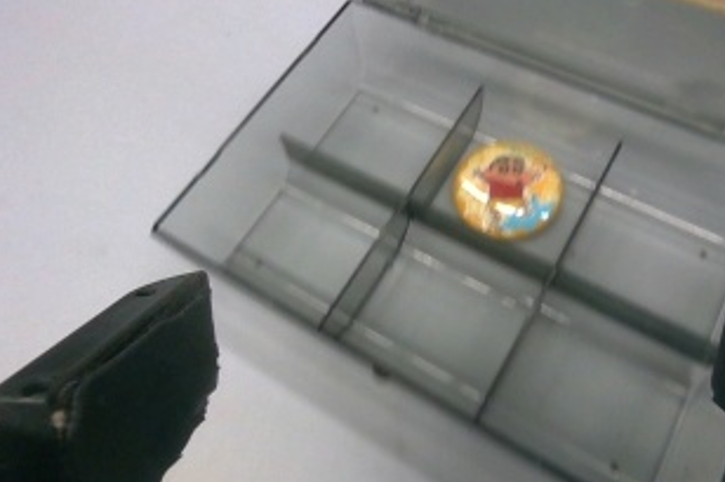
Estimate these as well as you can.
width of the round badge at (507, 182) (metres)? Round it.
0.04

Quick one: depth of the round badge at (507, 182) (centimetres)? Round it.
21

